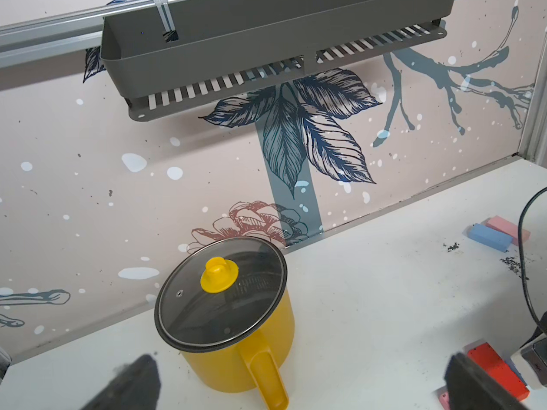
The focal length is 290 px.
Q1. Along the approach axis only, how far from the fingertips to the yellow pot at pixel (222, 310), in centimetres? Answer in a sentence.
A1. The approach-axis offset between the TCP and the yellow pot is 19.1 cm.

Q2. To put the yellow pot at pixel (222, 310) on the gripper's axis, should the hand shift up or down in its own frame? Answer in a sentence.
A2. In the tool frame, pointing straight at the yellow pot at pixel (222, 310) requires the gripper to move down.

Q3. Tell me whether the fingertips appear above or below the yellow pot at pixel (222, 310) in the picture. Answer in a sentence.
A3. In the picture, the fingertips are below the yellow pot at pixel (222, 310).

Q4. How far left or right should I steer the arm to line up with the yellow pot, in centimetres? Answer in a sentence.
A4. The left-right offset of the yellow pot with respect to the end effector is 9.1 cm left.

